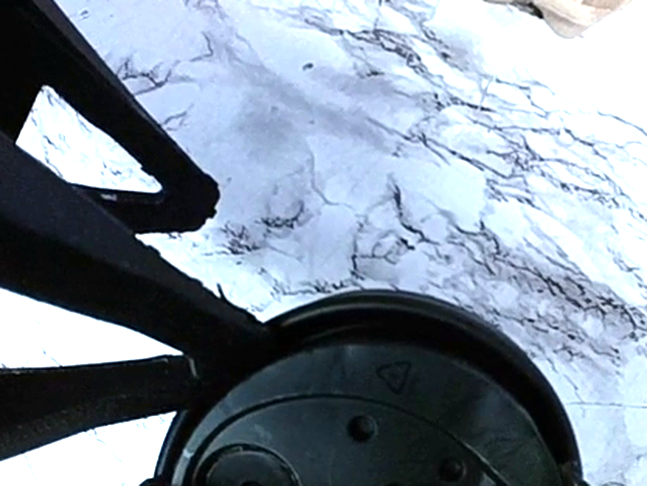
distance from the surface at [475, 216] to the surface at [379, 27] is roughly 4.3 in
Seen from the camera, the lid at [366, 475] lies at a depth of 3.3 in.
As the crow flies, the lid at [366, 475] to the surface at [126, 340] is 6.5 in.
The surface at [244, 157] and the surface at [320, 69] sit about 2.2 in from each other.
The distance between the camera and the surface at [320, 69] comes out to 9.8 in.
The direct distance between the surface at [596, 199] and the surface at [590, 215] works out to 0.3 in.
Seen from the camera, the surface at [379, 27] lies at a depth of 10.0 in.
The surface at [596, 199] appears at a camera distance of 8.6 in.
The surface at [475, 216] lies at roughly 8.7 in from the camera.
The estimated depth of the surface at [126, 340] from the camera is 8.7 in.
